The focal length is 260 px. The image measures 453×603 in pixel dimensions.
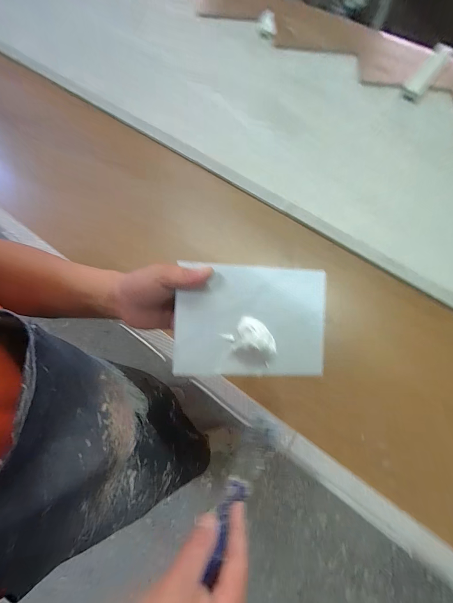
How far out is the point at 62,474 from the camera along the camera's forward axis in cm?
27.6

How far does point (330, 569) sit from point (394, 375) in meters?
1.109

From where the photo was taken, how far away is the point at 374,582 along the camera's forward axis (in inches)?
36.74

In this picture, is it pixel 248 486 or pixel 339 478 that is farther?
pixel 339 478

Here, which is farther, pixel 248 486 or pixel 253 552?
pixel 253 552

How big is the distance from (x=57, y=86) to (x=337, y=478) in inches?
49.45

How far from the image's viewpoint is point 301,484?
1138 millimetres

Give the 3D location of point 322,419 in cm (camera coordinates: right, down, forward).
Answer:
(17.1, 21.1, 43.8)

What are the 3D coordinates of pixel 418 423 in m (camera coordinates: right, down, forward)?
(0.343, 0.220, 0.434)

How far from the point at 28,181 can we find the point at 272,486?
4.979ft

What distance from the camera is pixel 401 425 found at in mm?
434

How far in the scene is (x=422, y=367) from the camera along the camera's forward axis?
471 millimetres

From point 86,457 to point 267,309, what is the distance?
0.284 meters

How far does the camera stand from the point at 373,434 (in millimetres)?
427

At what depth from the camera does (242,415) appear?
1.422ft

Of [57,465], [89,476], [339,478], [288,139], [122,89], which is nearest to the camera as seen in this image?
[57,465]

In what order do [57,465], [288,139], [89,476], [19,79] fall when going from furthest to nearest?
1. [19,79]
2. [288,139]
3. [89,476]
4. [57,465]

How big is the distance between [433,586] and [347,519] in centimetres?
40.5

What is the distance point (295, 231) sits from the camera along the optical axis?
24.02 inches

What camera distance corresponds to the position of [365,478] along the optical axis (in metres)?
0.393

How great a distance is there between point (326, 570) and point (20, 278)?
58.35 inches

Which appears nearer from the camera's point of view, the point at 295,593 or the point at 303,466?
the point at 303,466

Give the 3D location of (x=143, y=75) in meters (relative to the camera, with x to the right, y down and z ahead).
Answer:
(-0.334, -0.930, 1.164)
